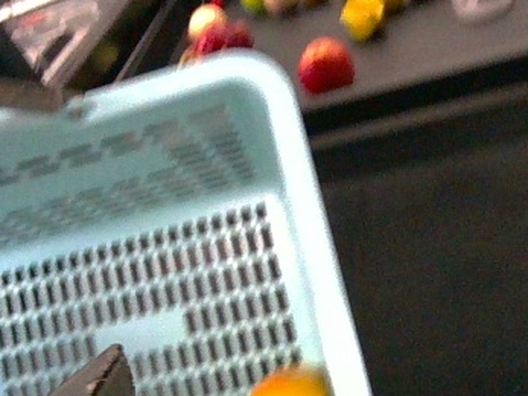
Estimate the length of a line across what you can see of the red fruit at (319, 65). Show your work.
Physical size ≈ 8.7 cm
Edges: (299, 71), (350, 57)
Apparent size = √((350 - 299)² + (71 - 57)²) = 53 px
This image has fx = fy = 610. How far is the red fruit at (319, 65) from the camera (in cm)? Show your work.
Depth = focal length · physical size / apparent size = 610 · 8.7 / 53 = 100.1 cm
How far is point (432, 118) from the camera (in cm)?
76.8
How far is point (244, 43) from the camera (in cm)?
119.4
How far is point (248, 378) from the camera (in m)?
0.520
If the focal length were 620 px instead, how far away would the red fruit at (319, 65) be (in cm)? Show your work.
Depth = focal length · physical size / apparent size = 620 · 8.7 / 53 = 101.8 cm
